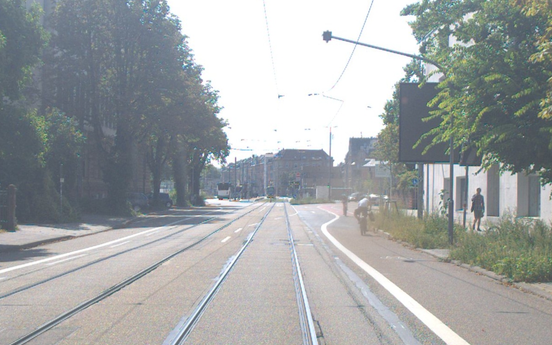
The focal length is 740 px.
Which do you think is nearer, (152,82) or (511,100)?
(511,100)

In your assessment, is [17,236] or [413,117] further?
[413,117]

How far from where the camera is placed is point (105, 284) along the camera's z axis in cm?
1268

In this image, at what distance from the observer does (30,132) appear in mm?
24087

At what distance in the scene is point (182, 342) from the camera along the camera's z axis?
25.8 ft

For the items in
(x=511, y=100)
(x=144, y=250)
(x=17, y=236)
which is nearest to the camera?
(x=144, y=250)

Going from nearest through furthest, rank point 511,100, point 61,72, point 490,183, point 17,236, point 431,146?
point 511,100, point 17,236, point 431,146, point 490,183, point 61,72

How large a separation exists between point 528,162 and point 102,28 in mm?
31939

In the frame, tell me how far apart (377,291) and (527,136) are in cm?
1098

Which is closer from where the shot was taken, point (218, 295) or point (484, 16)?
point (218, 295)

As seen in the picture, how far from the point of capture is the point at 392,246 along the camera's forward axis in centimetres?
2378

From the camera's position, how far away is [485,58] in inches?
822

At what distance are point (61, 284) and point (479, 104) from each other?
46.9ft

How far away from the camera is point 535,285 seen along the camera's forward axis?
13.1 metres

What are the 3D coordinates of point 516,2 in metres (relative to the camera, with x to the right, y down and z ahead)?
(3.45, -2.32, 10.75)

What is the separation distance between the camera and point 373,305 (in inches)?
412

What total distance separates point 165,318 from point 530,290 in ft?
22.3

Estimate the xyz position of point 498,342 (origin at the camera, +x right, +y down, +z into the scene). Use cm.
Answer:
(239, 173, 795)

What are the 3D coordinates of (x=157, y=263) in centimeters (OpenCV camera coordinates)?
(-263, 192, 1648)

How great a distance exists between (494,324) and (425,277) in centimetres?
526

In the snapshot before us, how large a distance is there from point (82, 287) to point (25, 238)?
46.4 feet

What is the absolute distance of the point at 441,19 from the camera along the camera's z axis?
21.1m

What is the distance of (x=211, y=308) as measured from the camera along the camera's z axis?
10041 mm
